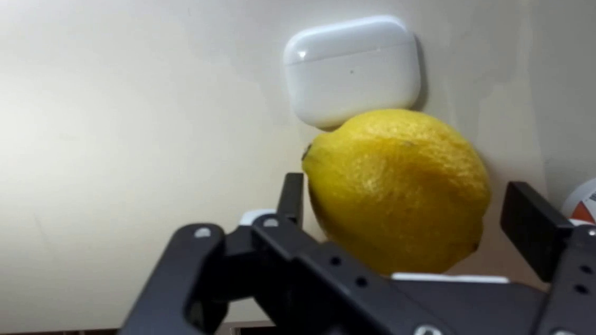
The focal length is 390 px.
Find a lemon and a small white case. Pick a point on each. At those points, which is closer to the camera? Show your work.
Lemon: at (395, 170), depth ~ 13.7 cm
Small white case: at (350, 58), depth ~ 17.0 cm
Compare the depths: 13.7 < 17.0
Answer: lemon
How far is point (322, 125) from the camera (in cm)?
17.8
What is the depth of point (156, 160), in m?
0.194
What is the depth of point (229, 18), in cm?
18.3
